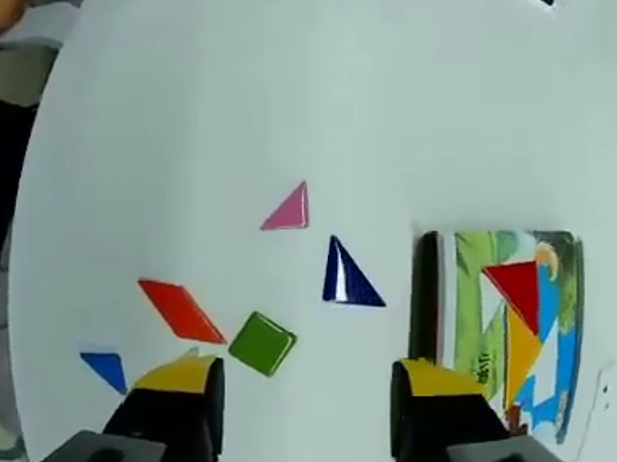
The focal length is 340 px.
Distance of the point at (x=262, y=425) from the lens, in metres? 0.193 metres
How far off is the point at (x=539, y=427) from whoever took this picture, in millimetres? 208 millimetres
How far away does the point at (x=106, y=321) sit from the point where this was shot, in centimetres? 18.0 centimetres
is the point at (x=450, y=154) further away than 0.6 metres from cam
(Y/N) N
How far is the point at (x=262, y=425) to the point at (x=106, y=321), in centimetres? 11.8 centimetres
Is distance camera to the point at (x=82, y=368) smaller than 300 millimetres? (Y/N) Y
